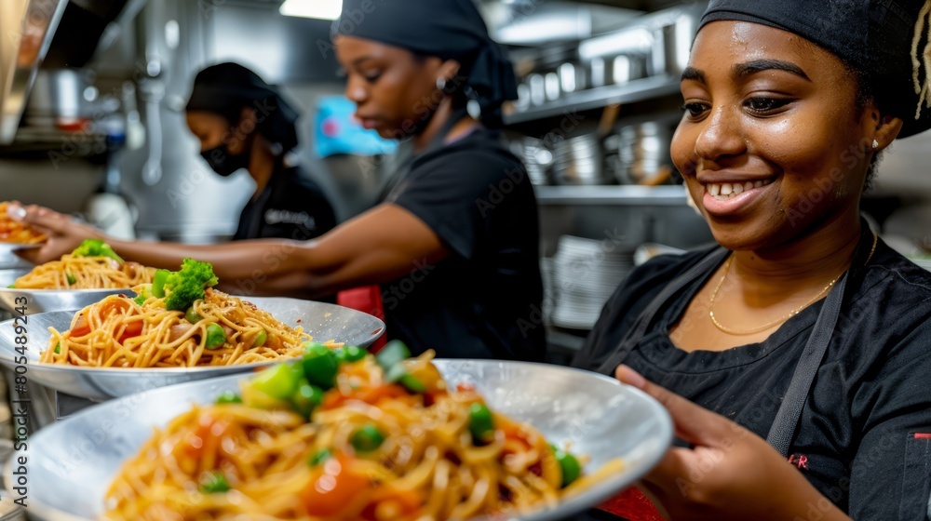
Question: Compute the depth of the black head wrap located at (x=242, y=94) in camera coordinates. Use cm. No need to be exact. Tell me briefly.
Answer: About 282 cm from the camera.

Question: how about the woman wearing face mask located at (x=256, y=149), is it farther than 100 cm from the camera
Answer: Yes

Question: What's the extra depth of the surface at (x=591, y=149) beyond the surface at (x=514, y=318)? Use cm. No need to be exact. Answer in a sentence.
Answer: The gap is 129 cm.

